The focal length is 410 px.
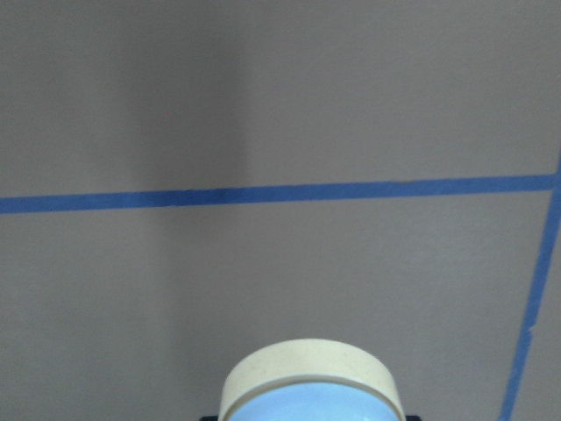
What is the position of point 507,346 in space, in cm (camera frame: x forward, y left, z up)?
(29.1, -16.3, -9.7)

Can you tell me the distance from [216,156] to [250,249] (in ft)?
0.207

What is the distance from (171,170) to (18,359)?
0.181m

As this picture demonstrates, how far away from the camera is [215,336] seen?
11.14 inches

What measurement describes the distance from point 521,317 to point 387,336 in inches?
3.72

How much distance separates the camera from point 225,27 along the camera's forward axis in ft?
0.699

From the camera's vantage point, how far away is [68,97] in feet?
0.735

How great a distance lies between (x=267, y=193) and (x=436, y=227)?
0.109m

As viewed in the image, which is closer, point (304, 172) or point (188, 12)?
point (188, 12)

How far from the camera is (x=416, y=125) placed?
23.4 centimetres

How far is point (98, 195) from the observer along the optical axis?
0.245 meters

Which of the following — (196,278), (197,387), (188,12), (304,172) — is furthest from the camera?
(197,387)

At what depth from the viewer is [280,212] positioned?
0.251 metres

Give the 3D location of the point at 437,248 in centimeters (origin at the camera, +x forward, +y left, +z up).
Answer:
(26.2, -10.1, -2.3)

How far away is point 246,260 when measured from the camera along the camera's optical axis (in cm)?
26.2

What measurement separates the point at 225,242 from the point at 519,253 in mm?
190

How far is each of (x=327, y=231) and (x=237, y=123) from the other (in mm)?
87

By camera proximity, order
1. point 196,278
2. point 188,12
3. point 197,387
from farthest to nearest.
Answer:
point 197,387
point 196,278
point 188,12

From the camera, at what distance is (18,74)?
0.219m

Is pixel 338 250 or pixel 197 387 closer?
pixel 338 250

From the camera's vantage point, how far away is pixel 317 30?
215mm

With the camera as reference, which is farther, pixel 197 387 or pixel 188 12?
pixel 197 387

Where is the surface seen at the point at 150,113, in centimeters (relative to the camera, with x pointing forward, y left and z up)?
(22.8, 7.3, 5.5)
